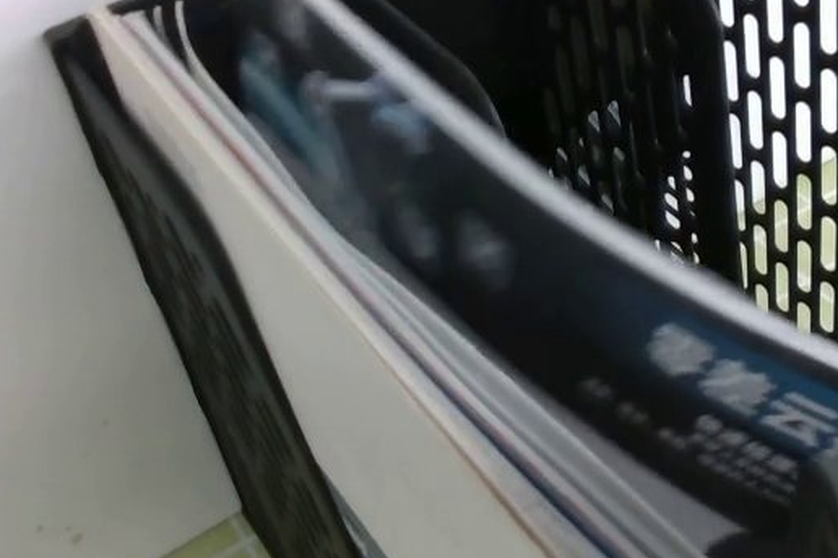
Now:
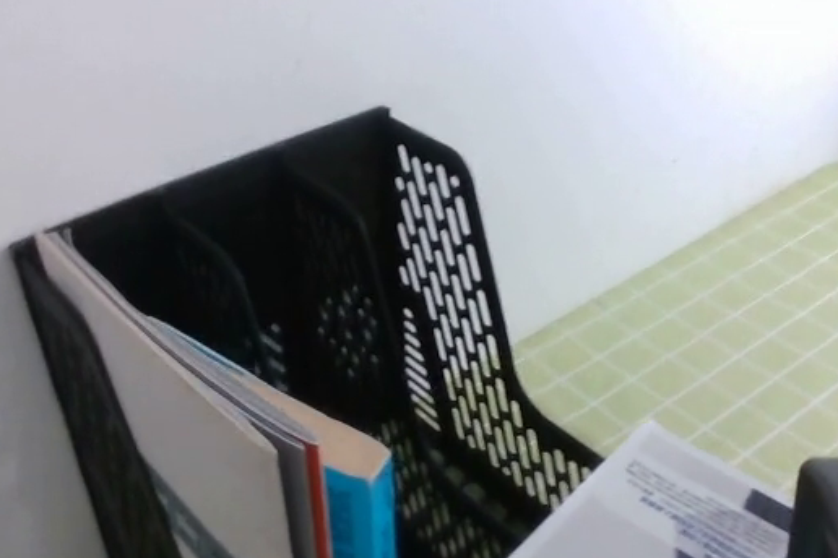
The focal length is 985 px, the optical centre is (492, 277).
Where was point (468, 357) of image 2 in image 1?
[798, 238]
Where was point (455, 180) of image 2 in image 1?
out of view
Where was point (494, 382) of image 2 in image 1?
out of view
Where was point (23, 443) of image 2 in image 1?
[104, 362]
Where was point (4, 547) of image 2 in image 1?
[85, 499]
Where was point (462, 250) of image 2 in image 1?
[835, 64]
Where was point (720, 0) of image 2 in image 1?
out of view
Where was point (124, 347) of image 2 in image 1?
[294, 295]
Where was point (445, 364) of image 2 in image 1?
[747, 241]
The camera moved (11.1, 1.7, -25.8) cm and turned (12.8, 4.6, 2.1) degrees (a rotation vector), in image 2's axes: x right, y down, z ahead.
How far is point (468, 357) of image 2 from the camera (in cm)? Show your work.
In image 1: (798, 238)
Lens distortion: small
With the camera's turn undone = (798, 238) rotated by (-12.8, -4.6, -2.1) degrees = (719, 449)
Shift in x = 719 - 468 = 251 px
Pixels from centre = 719 - 492 = 227 px
Depth = (focal length * move right - pixels from centre * move ahead) / shift = (985 * 11.1 - 227 * (-25.8)) / 251 = (10933.5 - (-5856.6)) / 251 = 16790.1 / 251 = 66.9 cm
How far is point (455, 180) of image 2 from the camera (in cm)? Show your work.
In image 1: out of view, so can't triangulate
Estimated depth: about 60.5 cm
